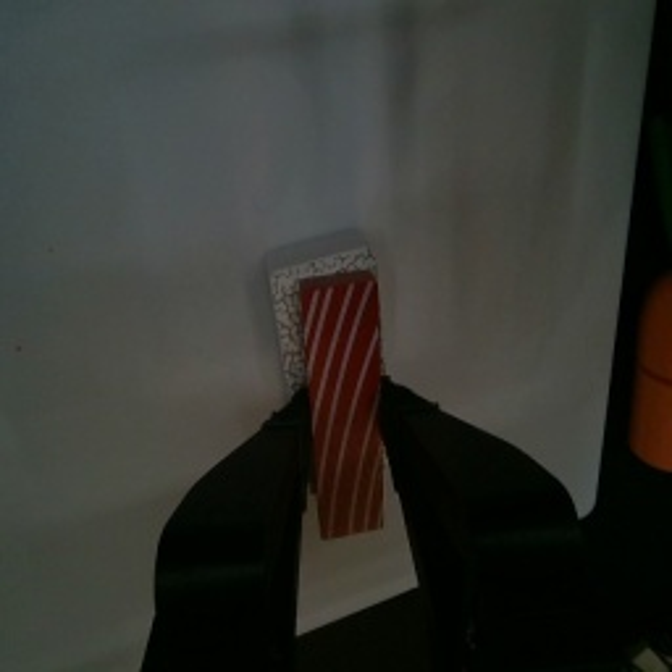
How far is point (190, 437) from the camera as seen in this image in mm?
164

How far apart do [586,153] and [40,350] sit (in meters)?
0.207

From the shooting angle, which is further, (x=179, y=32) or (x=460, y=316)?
(x=460, y=316)

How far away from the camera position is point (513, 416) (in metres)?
0.186

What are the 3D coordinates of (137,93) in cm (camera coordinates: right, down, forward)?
(-6.2, -5.7, 12.6)

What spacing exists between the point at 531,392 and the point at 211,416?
0.139m

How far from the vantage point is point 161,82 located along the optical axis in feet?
0.413

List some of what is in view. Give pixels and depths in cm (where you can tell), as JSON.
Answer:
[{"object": "white board", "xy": [158, 290], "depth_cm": 14.3}, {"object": "salmon", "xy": [339, 395]}, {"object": "rice", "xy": [292, 342]}]

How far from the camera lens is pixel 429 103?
0.462 feet

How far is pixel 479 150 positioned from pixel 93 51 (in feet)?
0.418

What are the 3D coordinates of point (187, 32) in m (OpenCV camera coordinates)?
(-0.045, -0.070, 0.124)

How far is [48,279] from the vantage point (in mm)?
137

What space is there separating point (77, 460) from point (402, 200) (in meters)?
0.145

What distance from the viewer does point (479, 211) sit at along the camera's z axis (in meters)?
0.155

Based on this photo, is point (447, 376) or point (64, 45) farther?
point (447, 376)

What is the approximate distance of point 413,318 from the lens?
0.536ft

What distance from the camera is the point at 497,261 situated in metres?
0.162
